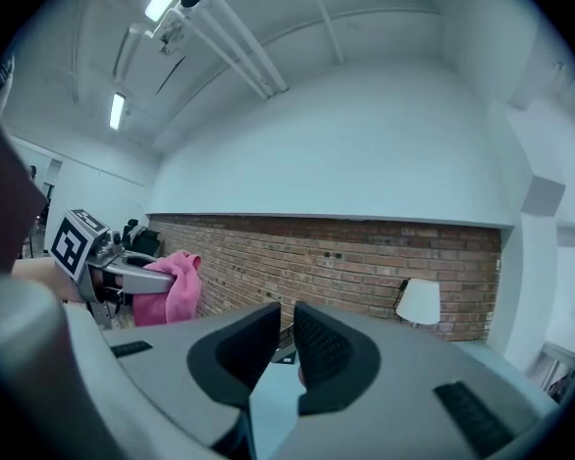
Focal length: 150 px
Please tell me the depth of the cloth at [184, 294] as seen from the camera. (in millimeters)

169

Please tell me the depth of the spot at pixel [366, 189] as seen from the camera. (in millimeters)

700

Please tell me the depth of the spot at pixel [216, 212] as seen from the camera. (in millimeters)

1251

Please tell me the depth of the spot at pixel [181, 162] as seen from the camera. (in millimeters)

2023

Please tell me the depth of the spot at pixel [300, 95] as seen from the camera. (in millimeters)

1037

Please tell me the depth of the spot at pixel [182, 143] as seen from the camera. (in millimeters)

2273

